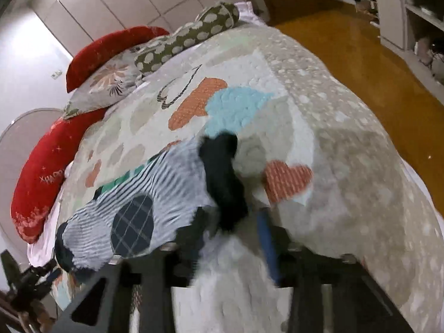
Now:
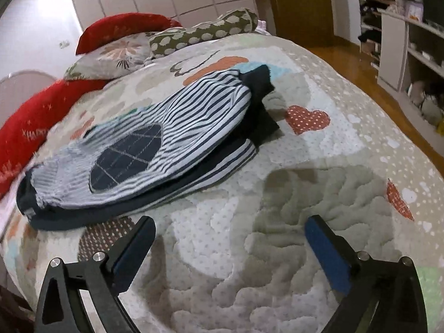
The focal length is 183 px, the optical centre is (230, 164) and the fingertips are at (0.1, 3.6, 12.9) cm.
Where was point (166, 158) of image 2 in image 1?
[159, 242]
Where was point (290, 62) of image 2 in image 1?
[273, 79]
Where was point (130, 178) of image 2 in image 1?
[141, 252]
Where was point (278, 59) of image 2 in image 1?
[259, 77]
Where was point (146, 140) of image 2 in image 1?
[144, 214]
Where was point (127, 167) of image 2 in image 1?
[136, 240]
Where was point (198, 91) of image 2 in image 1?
[172, 172]
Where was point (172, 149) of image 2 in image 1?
[162, 234]
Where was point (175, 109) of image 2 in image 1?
[158, 186]
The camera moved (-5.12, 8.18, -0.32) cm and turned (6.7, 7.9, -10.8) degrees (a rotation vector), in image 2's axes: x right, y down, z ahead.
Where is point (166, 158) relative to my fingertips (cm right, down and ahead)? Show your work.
In image 1: (159, 242)
Lens distortion: too large to triangulate
Depth by eye ≈ 14.1 cm
Right of the camera ≈ -5.2 cm
Down from the camera ≈ -0.5 cm
Offset = (right, down, depth) - fingertips = (-5.2, -0.5, 14.1) - (0.1, 3.6, 12.9) = (-5.3, -4.1, 1.2) cm
Between the fingers? no
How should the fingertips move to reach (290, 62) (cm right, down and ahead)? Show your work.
In image 1: (273, 79)
Lens distortion: too large to triangulate
Depth by eye ≈ 24.3 cm
Right of the camera ≈ 9.5 cm
Down from the camera ≈ -16.0 cm
Offset = (right, down, depth) - fingertips = (9.5, -16.0, 24.3) - (0.1, 3.6, 12.9) = (9.4, -19.6, 11.4) cm
Between the fingers? no
